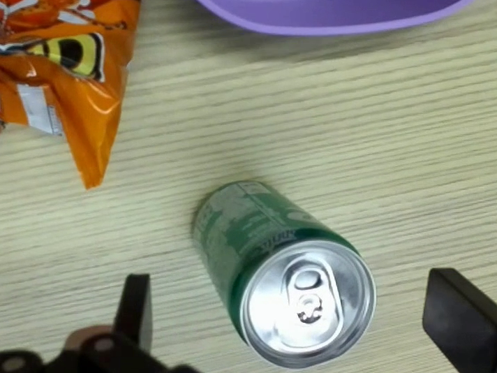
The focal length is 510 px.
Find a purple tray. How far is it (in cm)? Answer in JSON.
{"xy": [335, 19], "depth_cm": 24.0}
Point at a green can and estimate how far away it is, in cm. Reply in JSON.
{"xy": [283, 271], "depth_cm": 18.8}
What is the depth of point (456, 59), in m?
0.280
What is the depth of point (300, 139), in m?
0.279
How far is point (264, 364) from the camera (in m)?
0.324
